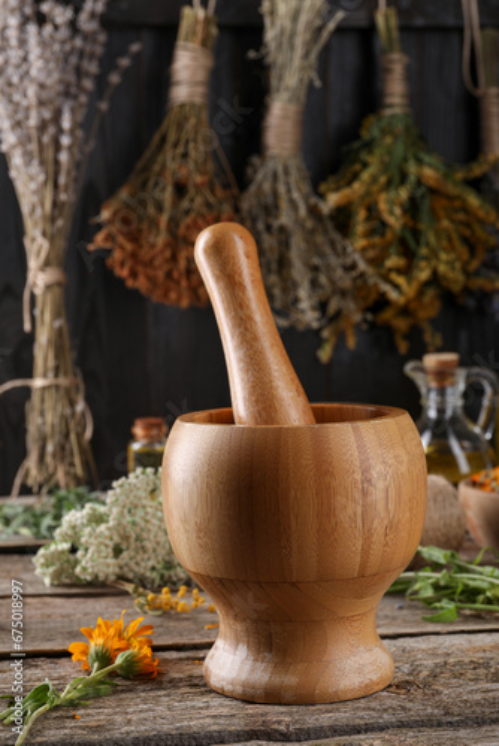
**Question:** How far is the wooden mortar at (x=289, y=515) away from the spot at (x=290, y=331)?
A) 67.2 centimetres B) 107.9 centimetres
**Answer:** A)

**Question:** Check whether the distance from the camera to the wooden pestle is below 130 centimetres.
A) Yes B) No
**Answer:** A)

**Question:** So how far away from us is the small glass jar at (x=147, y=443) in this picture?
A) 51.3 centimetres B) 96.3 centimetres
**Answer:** B)

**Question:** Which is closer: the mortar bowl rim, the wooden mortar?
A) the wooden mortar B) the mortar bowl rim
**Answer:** A)

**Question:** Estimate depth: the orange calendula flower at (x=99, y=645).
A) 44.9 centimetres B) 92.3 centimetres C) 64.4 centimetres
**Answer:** C)

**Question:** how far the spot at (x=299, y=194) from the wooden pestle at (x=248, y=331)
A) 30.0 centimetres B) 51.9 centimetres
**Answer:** B)

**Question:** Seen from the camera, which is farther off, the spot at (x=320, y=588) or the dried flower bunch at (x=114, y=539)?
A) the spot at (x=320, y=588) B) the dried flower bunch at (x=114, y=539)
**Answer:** B)

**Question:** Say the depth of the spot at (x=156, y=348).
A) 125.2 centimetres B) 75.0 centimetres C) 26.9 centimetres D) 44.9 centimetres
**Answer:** A)

